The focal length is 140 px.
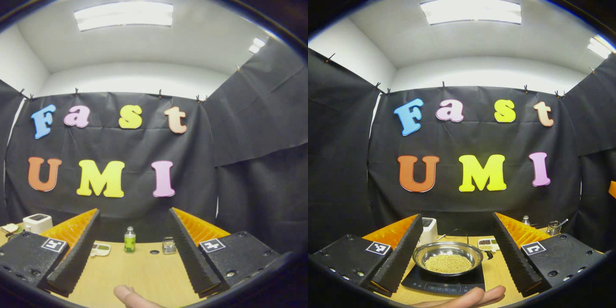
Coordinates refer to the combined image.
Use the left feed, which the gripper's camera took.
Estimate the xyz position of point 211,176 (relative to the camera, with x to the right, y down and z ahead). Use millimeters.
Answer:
(473, 202, 1049)

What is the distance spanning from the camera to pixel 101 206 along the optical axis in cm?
84.7

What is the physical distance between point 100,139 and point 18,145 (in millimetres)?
742

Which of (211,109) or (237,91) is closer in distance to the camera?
(237,91)

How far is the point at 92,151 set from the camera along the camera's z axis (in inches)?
38.56

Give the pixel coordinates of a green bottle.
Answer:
[129, 240]

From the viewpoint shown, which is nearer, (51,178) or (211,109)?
(51,178)

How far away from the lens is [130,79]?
5.700 ft

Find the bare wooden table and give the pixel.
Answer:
(136, 274)

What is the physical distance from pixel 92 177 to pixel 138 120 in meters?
0.657

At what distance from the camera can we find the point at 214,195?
3.263 feet

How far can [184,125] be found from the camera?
1199mm

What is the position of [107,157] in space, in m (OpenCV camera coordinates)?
(-0.344, 0.027, 0.991)

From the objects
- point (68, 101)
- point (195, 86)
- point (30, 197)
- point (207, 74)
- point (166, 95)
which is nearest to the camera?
point (30, 197)

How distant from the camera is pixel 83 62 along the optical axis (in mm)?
1781

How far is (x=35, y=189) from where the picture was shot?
71.3 cm

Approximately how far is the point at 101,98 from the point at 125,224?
1.263 m

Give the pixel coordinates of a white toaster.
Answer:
[37,223]

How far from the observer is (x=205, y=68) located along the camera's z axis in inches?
83.83

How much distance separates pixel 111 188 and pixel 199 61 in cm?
281.1
